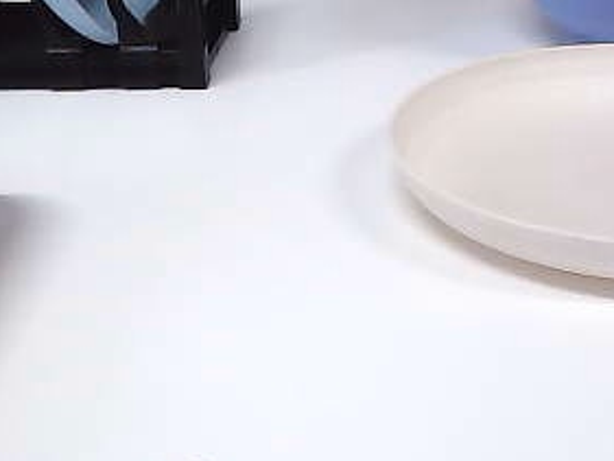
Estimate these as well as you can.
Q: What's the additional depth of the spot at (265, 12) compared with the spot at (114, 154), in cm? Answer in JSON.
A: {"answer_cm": 20.5}
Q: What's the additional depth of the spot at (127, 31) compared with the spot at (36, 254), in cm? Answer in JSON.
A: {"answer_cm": 16.7}
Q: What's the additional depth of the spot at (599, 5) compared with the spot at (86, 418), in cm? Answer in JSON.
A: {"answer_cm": 24.1}
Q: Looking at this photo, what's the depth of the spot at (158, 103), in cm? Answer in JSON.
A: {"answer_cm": 57.2}
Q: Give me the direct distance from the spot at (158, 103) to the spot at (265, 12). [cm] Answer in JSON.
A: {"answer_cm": 17.7}
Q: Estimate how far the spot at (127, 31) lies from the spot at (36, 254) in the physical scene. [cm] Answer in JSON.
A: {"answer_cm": 21.0}
